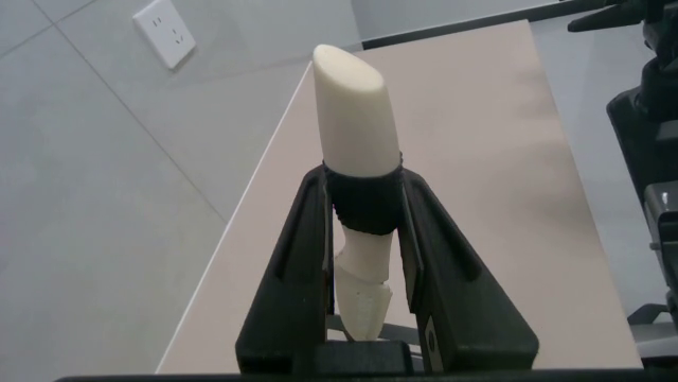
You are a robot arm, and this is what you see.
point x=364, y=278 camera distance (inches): 5
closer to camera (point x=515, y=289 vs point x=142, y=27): point x=515, y=289
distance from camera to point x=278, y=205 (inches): 26
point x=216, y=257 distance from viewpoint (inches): 25
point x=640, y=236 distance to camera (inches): 49
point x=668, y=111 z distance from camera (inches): 20
